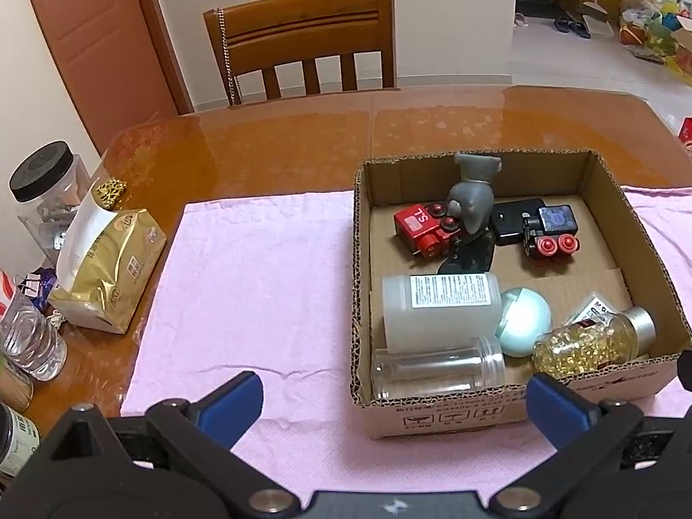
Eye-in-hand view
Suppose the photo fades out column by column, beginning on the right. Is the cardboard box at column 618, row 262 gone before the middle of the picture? Yes
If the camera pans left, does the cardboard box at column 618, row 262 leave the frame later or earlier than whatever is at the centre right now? Earlier
